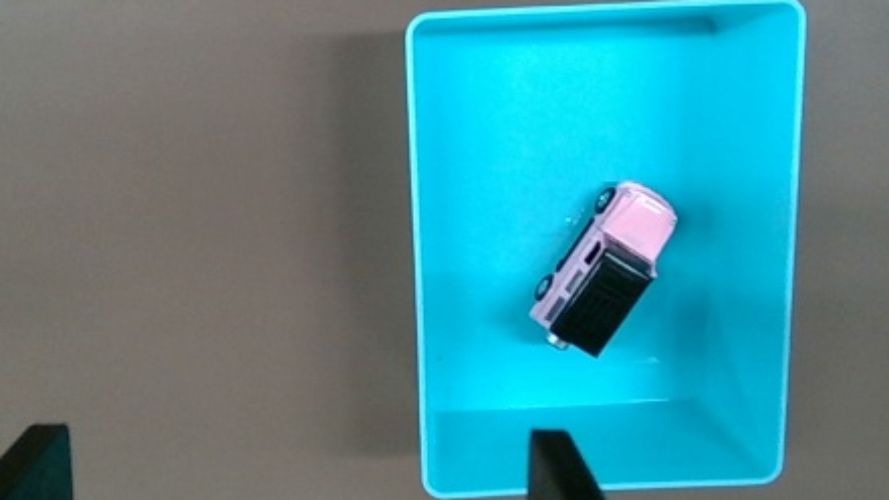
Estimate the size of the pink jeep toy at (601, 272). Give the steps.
Physical size ≈ 13.2 cm
Edge pixels: (553, 345), (655, 193)
Size in pixels = √((655 − 553)² + (345 − 193)²) = 183 px
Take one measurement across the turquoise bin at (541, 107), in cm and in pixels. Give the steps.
Physical size ≈ 25.5 cm
Edge pixels: (415, 254), (792, 240)
Size in pixels = √((792 − 415)² + (254 − 240)²) = 377 px
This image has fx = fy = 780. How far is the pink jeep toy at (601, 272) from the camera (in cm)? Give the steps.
Depth = focal length × physical size ÷ size in pixels = 780 × 13.2 ÷ 183 = 56.3 cm
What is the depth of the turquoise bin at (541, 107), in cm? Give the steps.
Depth = focal length × physical size ÷ size in pixels = 780 × 25.5 ÷ 377 = 52.8 cm
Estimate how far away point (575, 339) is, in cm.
55.2
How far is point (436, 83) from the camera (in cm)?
57.5
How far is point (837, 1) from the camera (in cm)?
56.6
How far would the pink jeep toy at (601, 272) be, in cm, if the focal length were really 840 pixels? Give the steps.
Depth = focal length × physical size ÷ size in pixels = 840 × 13.2 ÷ 183 = 60.6 cm
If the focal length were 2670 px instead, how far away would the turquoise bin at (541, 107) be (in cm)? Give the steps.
Depth = focal length × physical size ÷ size in pixels = 2670 × 25.5 ÷ 377 = 180.6 cm
